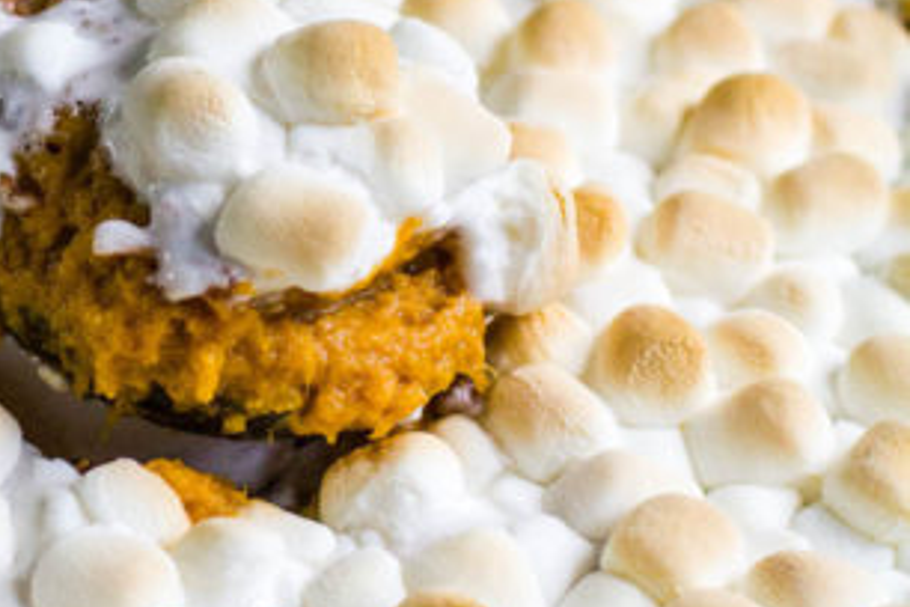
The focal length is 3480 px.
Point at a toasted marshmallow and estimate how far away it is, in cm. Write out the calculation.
Location: (105, 581)
Edge pixels: (34, 581), (179, 581)
Span in pixels = 179 - 34 = 145 px
Physical span: about 1.5 cm
Distance = focal length * physical span / span in pixels = 3480 * 1.5 / 145 = 36.0 cm
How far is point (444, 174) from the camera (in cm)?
36.7
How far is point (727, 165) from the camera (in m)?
0.406
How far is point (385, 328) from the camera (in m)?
0.365
